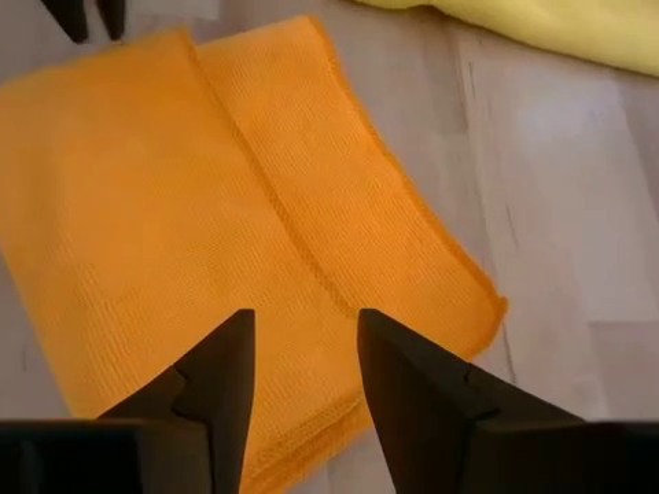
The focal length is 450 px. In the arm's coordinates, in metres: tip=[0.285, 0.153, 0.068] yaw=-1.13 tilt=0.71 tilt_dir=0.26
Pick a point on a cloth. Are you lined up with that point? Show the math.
Cloth: at (648, 36)
Spot straight below the gripper: (266, 360)
Gap right in the image ≈ 0.241 m
Gap up in the image ≈ 0.201 m
Image right, in the arm's axes = (cos(yaw), sin(yaw)) = (cos(-1.13), sin(-1.13)) = (0.427, -0.904)
Image up, in the arm's axes = (-sin(yaw), cos(yaw)) = (0.904, 0.427)
Move = gap right · image right + gap up · image up = 0.241 · (0.427, -0.904) + 0.201 · (0.904, 0.427) = (0.285, -0.132) m
Target = tip + move = (0.285, 0.153) + (0.285, -0.132) = (0.570, 0.021) m
Distance to move = √(0.285² + (-0.132)²) = 0.314 m
Lined up (within 0.02 m)? 0.314 ≥ 0.02, so no
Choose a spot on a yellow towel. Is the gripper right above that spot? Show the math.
Yellow towel: at (190, 183)
Spot straight below the gripper: (266, 360)
Gap right in the image ≈ -0.037 m
Gap up in the image ≈ 0.081 m
Image right, in the arm's axes = (cos(yaw), sin(yaw)) = (cos(-1.13), sin(-1.13)) = (0.427, -0.904)
Image up, in the arm's axes = (-sin(yaw), cos(yaw)) = (0.904, 0.427)
Move = gap right · image right + gap up · image up = -0.037 · (0.427, -0.904) + 0.081 · (0.904, 0.427) = (0.057, 0.068) m
Target = tip + move = (0.285, 0.153) + (0.057, 0.068) = (0.342, 0.221) m
Distance to move = √(0.057² + 0.068²) = 0.089 m
Lined up (within 0.02 m)? 0.089 ≥ 0.02, so no
